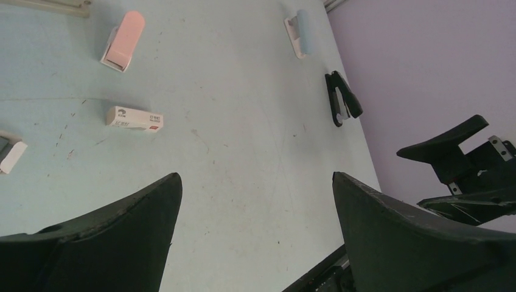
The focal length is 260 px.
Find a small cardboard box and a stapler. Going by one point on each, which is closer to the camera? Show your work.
Small cardboard box: at (131, 118), depth ~ 28.6 cm
Stapler: at (336, 82), depth ~ 70.0 cm
Compare the depths: 28.6 < 70.0
Answer: small cardboard box
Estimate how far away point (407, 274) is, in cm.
7.5
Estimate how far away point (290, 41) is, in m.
0.637
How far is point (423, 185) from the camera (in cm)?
76.3
